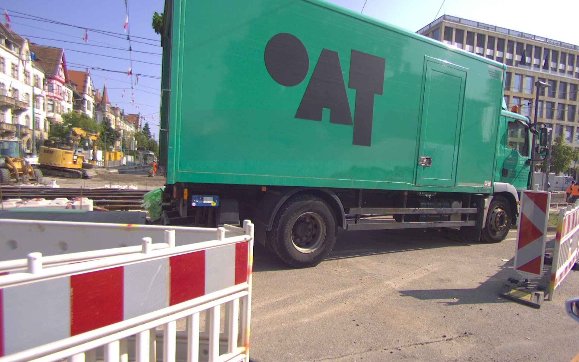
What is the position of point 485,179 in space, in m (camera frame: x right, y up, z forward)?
(3.94, 0.08, 6.04)

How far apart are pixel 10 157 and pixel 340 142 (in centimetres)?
2380

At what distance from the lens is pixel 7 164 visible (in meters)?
18.7

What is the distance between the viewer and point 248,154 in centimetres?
385

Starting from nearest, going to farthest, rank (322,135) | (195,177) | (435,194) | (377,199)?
(195,177) < (322,135) < (377,199) < (435,194)

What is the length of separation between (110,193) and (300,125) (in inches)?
452

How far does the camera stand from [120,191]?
13.0 meters

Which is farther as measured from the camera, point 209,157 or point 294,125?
point 294,125

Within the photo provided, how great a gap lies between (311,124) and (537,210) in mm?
3102

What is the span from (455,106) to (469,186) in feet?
5.05

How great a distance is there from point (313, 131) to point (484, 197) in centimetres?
418

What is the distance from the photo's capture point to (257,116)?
384cm

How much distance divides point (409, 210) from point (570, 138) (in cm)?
7236

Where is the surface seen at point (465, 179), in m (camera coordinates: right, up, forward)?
(3.39, 0.06, 5.79)

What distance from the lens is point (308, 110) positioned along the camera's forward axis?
13.5ft

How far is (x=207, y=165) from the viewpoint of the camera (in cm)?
364

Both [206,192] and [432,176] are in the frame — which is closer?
[206,192]

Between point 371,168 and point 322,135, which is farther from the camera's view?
point 371,168

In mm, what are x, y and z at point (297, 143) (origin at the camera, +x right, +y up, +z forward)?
(83, 544, 4196)

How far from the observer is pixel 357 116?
4549mm

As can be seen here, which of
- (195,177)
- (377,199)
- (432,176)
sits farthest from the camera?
(377,199)

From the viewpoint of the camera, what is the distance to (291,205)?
4.12 metres

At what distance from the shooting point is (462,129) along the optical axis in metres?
5.59
